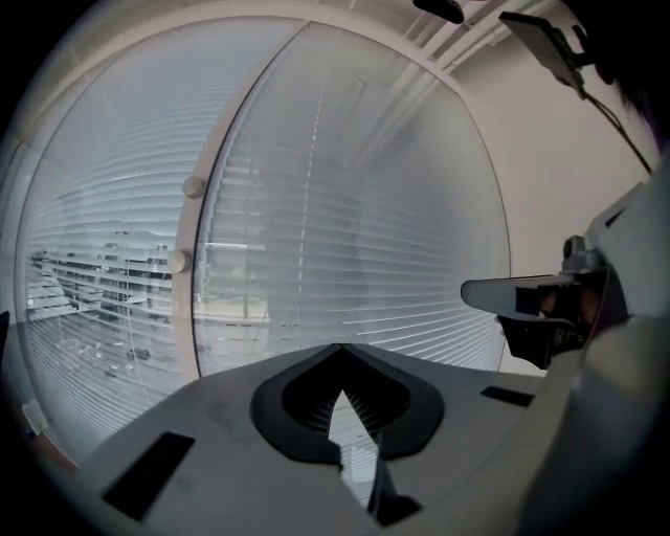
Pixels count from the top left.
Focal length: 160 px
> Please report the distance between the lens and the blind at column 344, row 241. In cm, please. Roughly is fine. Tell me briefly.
The depth is 26 centimeters.
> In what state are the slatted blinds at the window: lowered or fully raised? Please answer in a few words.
They are lowered.
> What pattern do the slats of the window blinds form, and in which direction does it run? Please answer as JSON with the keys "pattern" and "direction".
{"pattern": "stripes", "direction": "horizontal"}
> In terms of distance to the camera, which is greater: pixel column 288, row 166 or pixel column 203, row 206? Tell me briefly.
Looks like pixel column 288, row 166.
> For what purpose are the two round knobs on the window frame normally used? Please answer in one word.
Gripping
